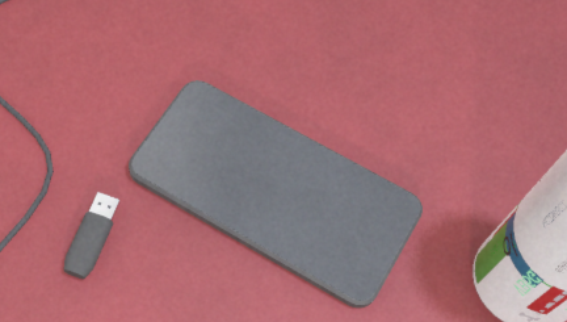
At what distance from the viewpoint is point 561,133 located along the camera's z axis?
1.555ft

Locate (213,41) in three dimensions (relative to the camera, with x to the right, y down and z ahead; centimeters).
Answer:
(-4.0, -6.8, 47.8)

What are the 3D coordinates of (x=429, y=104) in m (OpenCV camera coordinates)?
(0.080, -0.031, 0.474)

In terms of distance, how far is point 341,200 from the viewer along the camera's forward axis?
43.1cm

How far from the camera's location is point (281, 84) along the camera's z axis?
46.9cm

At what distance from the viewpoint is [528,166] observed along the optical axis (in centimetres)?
46.2

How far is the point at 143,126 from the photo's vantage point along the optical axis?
0.448 meters

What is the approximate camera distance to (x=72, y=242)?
0.405m

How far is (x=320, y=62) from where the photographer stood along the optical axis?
1.571ft

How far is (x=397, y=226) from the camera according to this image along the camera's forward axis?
0.428 metres

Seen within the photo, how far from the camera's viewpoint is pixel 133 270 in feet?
1.345
